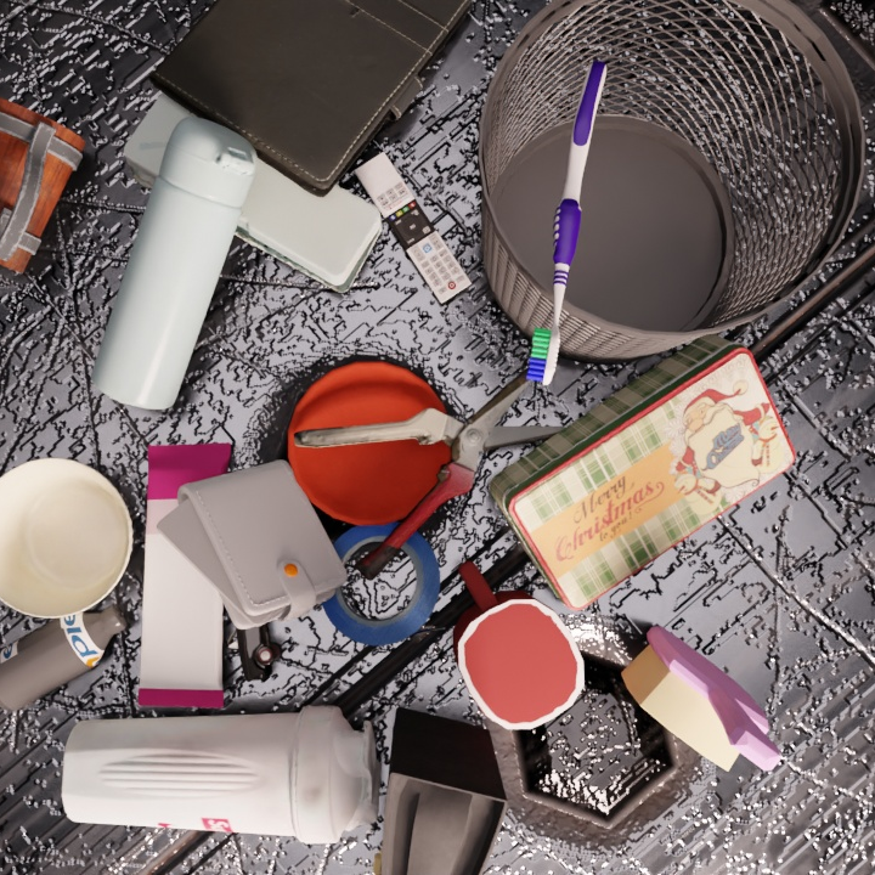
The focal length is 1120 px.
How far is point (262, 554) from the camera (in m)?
0.779
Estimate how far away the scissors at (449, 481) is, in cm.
81.1
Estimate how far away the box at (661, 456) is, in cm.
80.3
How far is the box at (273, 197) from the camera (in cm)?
85.1
